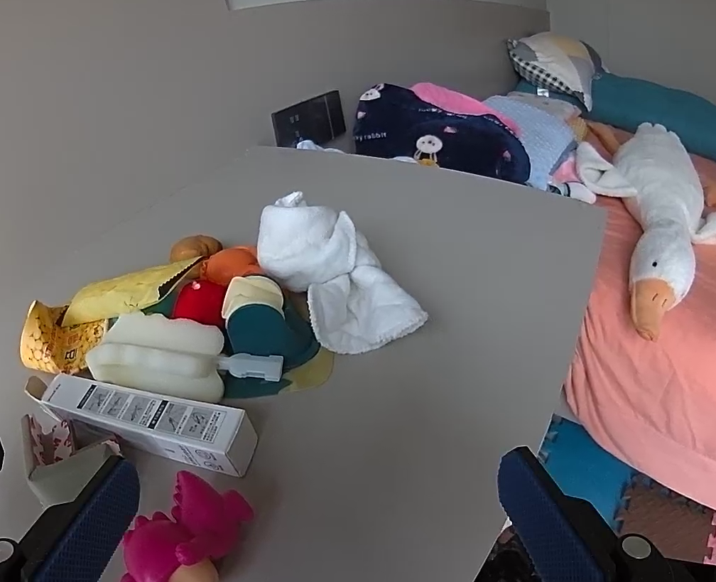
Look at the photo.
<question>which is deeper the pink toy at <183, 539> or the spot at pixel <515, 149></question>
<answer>I'd go with the spot at pixel <515, 149>.</answer>
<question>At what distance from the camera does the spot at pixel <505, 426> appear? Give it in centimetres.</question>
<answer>It's 21.6cm away.</answer>
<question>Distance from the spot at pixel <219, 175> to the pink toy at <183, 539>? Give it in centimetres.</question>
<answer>Estimated: 48.3cm.</answer>
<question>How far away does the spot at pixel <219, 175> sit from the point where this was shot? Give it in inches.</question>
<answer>I'd estimate 21.3in.</answer>
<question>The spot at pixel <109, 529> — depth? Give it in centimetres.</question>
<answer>That's 7.6cm.</answer>
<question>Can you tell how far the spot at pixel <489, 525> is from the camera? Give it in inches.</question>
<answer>Depth: 6.8in.</answer>
